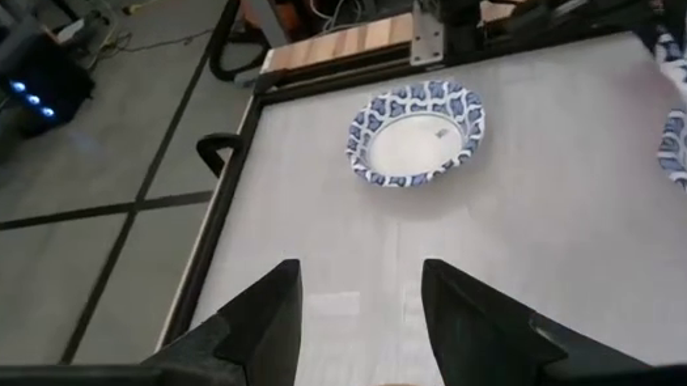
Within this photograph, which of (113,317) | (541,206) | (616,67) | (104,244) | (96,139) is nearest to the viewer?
(541,206)

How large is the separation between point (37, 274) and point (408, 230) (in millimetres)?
2494

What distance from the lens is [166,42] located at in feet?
12.157

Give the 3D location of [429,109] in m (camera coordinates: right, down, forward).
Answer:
(0.126, -0.122, 0.631)

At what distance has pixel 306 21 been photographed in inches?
104.37

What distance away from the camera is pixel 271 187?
0.661 meters

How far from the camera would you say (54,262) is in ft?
7.362

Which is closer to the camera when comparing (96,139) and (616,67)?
(616,67)

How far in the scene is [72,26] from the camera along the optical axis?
404.3 cm

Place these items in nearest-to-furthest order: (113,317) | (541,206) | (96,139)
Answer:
(541,206), (113,317), (96,139)

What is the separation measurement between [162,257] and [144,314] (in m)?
0.292

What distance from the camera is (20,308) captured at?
2.088 metres

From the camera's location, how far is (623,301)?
1.296 feet

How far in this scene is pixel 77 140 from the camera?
3.094m

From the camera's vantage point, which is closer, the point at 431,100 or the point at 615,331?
the point at 615,331

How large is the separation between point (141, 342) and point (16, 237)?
5.098ft

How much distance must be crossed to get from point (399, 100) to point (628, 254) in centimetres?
35.3

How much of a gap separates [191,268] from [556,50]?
2.029ft

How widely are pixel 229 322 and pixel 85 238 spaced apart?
2633 millimetres

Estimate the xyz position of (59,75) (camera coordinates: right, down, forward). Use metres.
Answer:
(-2.293, -0.953, 3.311)

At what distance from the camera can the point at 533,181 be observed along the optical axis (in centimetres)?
51.1

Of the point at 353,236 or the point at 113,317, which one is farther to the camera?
the point at 113,317

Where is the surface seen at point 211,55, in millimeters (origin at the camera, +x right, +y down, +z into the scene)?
(-960, -997, 3055)
